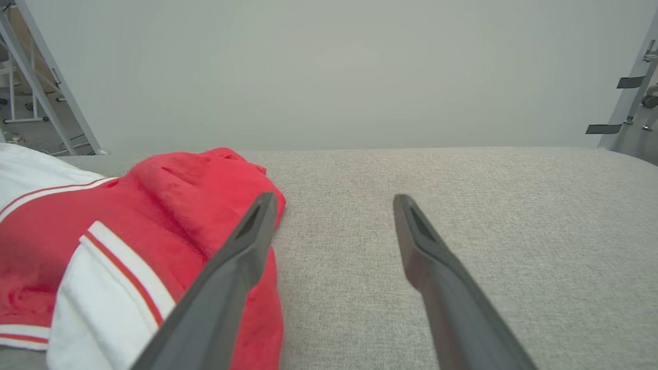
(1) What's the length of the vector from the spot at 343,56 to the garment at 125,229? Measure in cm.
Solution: approx. 47.0 cm
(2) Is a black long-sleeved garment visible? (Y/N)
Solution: N
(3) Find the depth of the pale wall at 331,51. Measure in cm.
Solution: approx. 53.8 cm
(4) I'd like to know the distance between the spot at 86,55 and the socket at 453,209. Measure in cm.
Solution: not found
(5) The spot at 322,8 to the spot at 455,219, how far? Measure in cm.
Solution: approx. 43.4 cm
